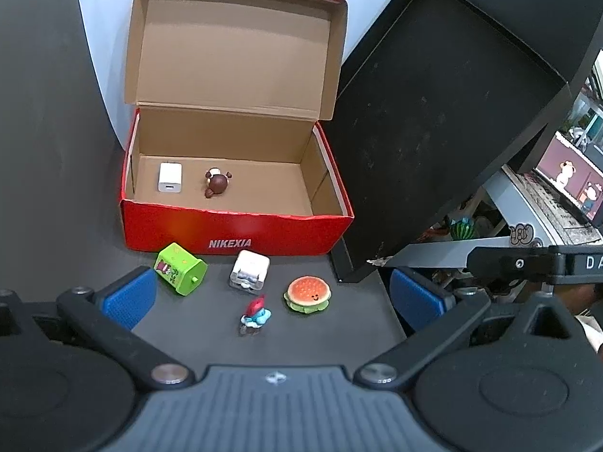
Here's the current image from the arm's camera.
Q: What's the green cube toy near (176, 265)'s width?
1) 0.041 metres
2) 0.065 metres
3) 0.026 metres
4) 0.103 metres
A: 2
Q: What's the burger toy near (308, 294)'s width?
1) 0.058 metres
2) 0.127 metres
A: 1
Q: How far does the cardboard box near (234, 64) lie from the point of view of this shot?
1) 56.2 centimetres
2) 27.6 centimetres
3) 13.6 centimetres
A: 1
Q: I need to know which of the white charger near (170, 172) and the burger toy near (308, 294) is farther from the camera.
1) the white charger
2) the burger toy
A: 1
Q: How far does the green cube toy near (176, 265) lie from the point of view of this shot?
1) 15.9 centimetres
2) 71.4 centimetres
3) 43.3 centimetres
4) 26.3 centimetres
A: 3
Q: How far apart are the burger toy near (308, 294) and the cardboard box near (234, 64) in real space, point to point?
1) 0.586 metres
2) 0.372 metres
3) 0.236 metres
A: 2
